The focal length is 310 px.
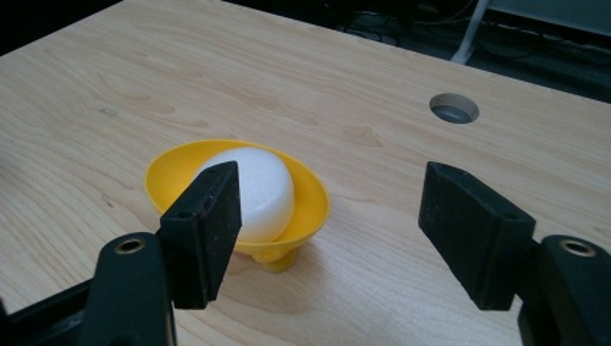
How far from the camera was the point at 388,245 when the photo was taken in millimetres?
232

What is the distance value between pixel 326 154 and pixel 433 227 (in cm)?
20.0

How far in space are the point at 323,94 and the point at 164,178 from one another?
0.198 meters

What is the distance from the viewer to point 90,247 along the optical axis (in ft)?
0.781

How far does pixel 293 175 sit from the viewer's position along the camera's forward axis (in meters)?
0.214

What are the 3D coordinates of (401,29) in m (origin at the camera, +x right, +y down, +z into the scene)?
(0.518, -0.770, 1.678)

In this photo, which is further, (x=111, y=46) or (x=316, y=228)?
(x=111, y=46)

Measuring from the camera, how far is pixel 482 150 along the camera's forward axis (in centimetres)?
29.0

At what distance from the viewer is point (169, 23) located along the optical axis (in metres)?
0.461

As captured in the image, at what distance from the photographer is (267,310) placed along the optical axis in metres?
0.205

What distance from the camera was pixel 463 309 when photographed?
0.202 m

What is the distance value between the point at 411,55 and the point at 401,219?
243 millimetres

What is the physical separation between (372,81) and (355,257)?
0.218 metres

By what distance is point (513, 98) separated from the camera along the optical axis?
335 millimetres

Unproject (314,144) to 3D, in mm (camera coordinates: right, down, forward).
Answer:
(9, -26, 299)

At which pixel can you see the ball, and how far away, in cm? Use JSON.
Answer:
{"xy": [262, 192], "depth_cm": 18.6}

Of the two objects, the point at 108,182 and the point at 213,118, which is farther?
the point at 213,118

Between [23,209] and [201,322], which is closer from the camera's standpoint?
[201,322]

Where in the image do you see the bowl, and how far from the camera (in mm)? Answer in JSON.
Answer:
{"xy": [307, 188], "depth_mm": 207}
